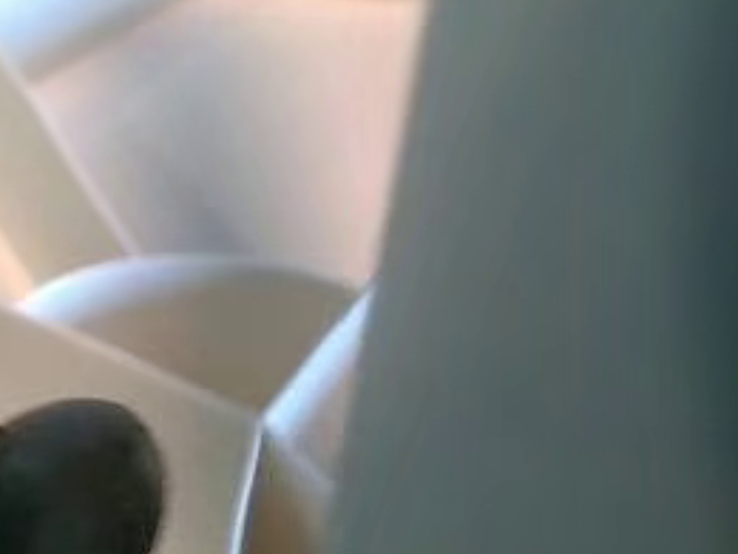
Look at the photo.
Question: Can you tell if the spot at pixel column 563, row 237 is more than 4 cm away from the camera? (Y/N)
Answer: Y

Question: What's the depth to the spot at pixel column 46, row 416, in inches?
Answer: roughly 3.6 in

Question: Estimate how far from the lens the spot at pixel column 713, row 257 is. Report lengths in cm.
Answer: roughly 7.2 cm

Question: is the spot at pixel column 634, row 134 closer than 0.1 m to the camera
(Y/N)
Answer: Y

